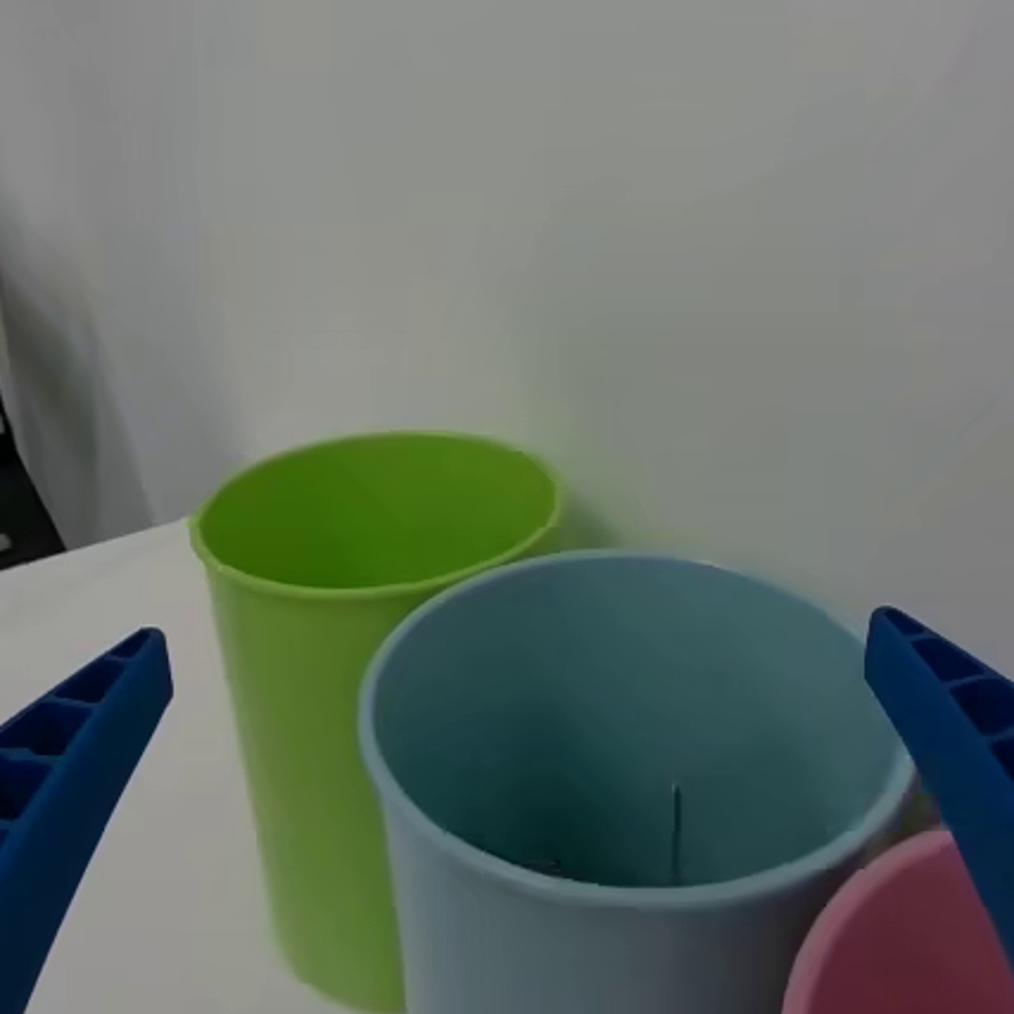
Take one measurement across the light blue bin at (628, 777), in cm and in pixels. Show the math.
Physical size ~ 13.4 cm
Edge pixels: (388, 843), (891, 843)
Size in the image = 891 - 388 = 503 px
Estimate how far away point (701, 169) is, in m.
0.352
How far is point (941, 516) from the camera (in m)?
0.300
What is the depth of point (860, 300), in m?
0.308
